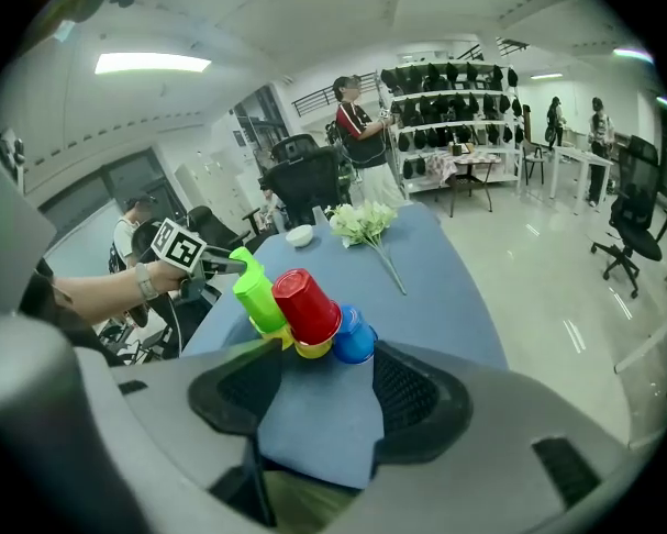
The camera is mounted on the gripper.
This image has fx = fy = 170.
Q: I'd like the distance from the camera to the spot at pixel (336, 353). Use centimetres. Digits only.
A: 24.8
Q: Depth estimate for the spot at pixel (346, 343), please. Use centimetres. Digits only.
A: 21.5
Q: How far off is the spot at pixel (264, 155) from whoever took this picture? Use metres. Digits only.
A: 3.847
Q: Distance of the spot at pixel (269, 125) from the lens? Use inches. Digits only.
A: 167.2
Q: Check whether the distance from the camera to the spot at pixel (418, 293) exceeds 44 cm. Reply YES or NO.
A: NO
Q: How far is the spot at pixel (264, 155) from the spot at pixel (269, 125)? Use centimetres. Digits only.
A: 165.8
